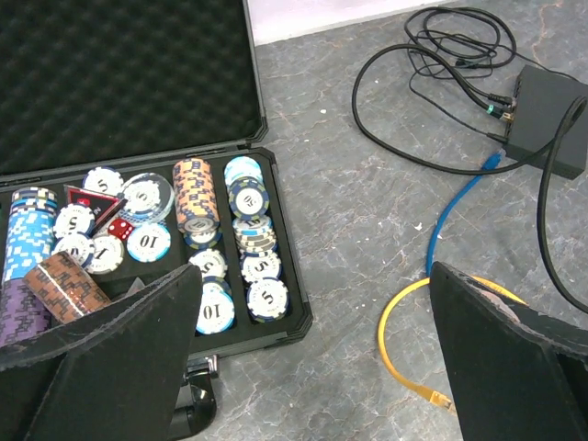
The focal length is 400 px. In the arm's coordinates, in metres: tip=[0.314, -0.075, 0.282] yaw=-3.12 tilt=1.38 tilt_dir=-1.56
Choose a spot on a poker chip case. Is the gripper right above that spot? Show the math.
Poker chip case: at (75, 86)
Spot straight below the gripper: (304, 374)
Offset right in the picture ≈ -0.238 m
Offset up in the picture ≈ 0.261 m
Picture right, in the arm's axes = (cos(yaw), sin(yaw)) = (cos(-3.12), sin(-3.12)) = (-1.000, -0.022)
Picture up, in the arm's axes = (-sin(yaw), cos(yaw)) = (0.022, -1.000)
Move = offset right × picture right + offset up × picture up = -0.238 × (-1.000, -0.022) + 0.261 × (0.022, -1.000) = (0.244, -0.256) m
New position = tip + move = (0.314, -0.075) + (0.244, -0.256) = (0.558, -0.331) m
Distance to move = √(0.244² + (-0.256)²) = 0.354 m
Lined up (within 0.02 m)? 0.354 ≥ 0.02, so no
